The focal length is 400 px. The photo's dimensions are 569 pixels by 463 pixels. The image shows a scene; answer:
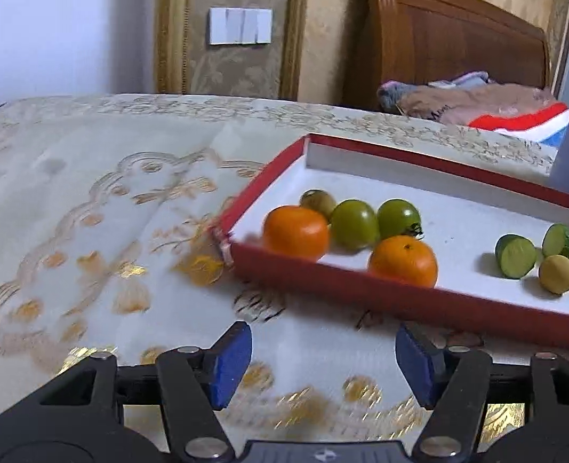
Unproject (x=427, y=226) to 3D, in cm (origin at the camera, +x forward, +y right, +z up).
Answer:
(31.9, 11.9, 0.4)

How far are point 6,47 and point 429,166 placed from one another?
858 mm

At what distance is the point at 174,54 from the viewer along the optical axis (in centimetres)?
80.6

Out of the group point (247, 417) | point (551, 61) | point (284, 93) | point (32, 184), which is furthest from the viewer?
point (551, 61)

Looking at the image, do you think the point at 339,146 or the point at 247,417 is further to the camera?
the point at 339,146

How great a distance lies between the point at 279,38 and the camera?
96.6 centimetres

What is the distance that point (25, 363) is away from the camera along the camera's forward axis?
0.583 feet

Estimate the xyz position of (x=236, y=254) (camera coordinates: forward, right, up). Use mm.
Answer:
(234, -28, -14)

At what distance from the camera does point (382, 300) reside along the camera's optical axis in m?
0.224

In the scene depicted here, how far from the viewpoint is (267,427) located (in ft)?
0.549

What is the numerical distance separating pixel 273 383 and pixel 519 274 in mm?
198

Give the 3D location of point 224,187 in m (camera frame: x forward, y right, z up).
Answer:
(0.355, -0.054, 0.039)

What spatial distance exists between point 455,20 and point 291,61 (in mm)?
788

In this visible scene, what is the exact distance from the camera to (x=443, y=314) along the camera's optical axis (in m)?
0.217

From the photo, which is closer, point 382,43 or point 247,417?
point 247,417

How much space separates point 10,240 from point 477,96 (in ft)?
4.449

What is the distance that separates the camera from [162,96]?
60.6 cm

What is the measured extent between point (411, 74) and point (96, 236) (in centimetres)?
119.9

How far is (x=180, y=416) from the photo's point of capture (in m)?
0.070

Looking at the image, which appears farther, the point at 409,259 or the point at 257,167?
the point at 257,167

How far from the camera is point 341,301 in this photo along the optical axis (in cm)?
23.5

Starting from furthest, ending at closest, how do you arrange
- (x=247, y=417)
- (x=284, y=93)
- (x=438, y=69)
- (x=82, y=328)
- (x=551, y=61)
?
1. (x=551, y=61)
2. (x=438, y=69)
3. (x=284, y=93)
4. (x=82, y=328)
5. (x=247, y=417)

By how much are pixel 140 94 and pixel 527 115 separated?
1.294m
